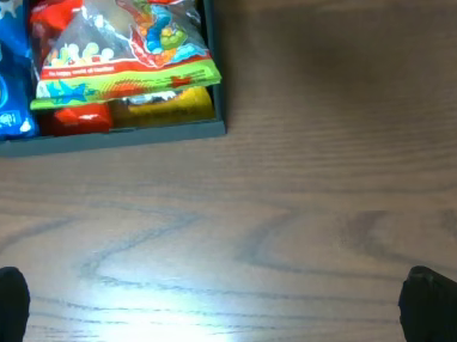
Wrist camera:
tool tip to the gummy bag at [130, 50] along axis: 18.9 centimeters
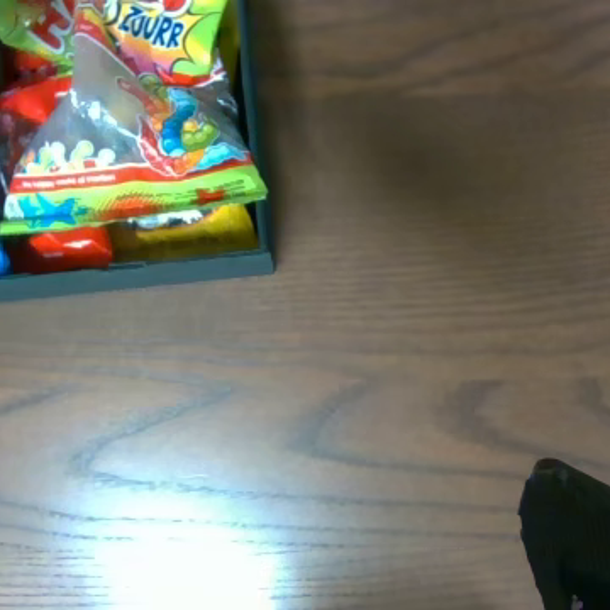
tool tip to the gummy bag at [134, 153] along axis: 18.9 centimeters
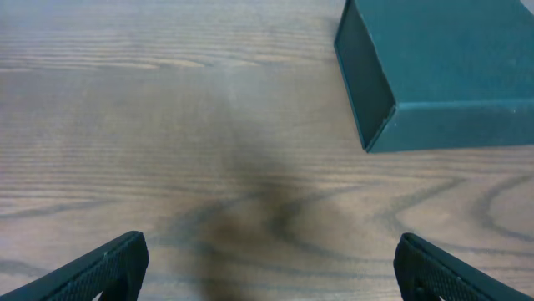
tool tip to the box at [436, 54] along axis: 20.9 centimeters
